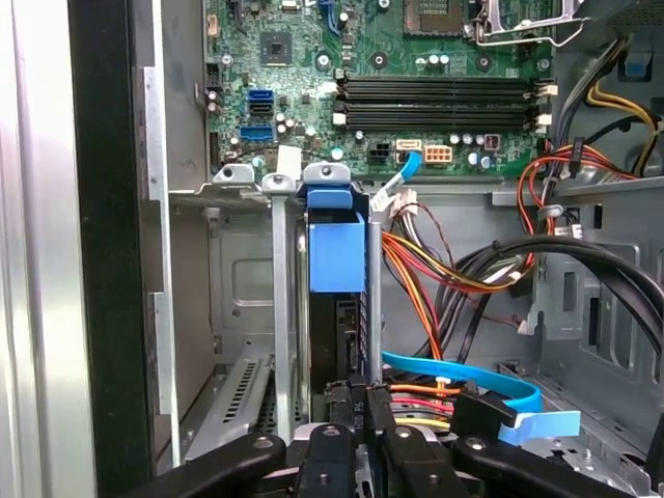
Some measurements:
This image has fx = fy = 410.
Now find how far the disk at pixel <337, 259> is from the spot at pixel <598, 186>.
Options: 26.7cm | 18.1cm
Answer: 18.1cm
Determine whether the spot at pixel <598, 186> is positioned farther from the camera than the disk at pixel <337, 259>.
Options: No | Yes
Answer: Yes
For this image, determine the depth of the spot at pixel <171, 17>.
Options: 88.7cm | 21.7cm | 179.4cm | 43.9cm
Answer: 21.7cm
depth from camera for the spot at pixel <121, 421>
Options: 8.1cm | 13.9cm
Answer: 13.9cm
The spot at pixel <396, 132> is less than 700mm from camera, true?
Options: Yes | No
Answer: Yes
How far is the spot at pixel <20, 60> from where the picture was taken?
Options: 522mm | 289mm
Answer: 289mm
